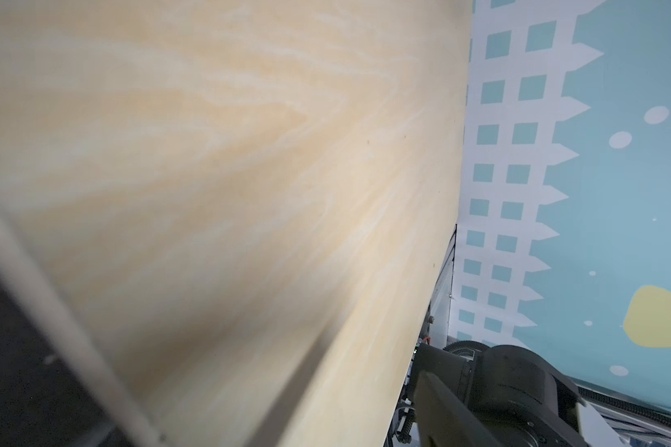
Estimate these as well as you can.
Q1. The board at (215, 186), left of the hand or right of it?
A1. Left.

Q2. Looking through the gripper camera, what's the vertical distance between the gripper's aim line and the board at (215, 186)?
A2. 2.8 inches up.

